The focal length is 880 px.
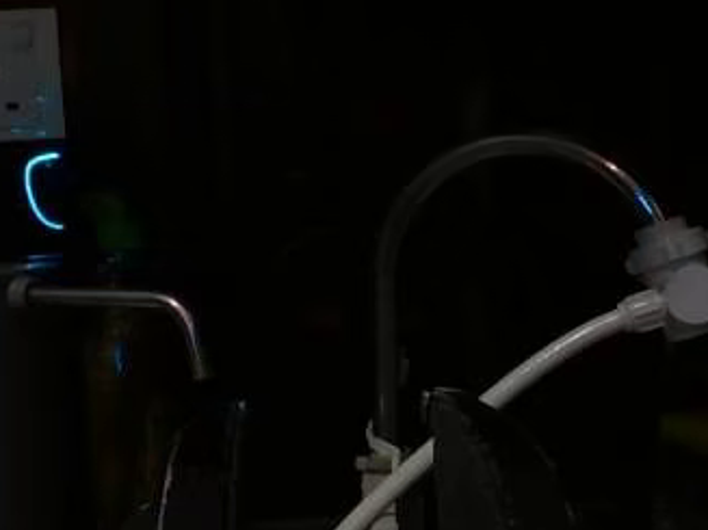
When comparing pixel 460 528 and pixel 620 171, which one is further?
pixel 620 171

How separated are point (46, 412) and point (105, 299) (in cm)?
9.0

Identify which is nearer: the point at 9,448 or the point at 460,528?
the point at 460,528

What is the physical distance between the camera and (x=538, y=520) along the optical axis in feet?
0.262

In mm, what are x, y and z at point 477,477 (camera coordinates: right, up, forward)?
(12, -22, 90)

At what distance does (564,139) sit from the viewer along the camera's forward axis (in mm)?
491

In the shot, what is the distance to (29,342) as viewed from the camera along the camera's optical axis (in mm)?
447

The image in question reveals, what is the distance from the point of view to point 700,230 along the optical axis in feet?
1.572

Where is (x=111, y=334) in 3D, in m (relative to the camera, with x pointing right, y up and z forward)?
(-0.142, -0.041, 0.501)

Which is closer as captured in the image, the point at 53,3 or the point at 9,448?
the point at 9,448

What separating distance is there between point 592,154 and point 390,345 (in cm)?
16.1

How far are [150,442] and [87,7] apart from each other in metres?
0.283

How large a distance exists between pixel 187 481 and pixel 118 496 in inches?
18.06

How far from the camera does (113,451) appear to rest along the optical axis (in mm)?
506

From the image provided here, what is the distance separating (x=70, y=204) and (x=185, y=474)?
501mm

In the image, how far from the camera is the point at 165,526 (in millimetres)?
78

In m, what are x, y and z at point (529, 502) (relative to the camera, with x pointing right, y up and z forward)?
(0.016, -0.022, 0.082)

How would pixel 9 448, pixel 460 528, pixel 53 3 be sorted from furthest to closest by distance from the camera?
pixel 53 3, pixel 9 448, pixel 460 528

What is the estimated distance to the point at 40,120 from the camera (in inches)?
22.03

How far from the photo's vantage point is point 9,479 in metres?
0.441

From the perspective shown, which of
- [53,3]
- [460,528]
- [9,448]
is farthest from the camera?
[53,3]

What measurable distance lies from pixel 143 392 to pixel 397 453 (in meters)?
0.160

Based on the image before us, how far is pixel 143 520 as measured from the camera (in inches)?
3.16
